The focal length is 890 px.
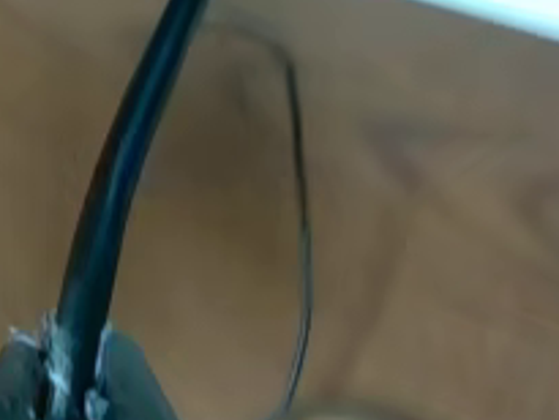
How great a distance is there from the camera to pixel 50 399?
0.252 ft

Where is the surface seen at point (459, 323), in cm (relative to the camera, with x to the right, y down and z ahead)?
(9.4, 6.0, 53.9)

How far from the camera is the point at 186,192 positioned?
1.981 feet

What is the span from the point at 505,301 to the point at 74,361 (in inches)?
18.73

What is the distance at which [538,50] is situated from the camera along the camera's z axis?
593 millimetres

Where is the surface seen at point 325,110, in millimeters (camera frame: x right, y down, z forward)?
(28, -66, 607)

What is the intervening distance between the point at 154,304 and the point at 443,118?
8.43 inches

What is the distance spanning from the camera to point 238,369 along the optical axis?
0.552 metres

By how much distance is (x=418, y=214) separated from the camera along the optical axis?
1.860ft

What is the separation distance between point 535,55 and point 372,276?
172mm

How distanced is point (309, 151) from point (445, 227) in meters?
0.095

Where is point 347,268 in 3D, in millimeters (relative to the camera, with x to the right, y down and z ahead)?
(37, 33, 563)

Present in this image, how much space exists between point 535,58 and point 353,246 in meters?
0.162

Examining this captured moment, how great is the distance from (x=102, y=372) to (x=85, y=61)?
61.2cm

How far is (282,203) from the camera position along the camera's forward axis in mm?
588

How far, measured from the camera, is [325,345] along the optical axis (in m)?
0.548

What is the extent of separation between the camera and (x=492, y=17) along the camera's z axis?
0.607m

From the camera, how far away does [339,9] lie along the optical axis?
635 millimetres
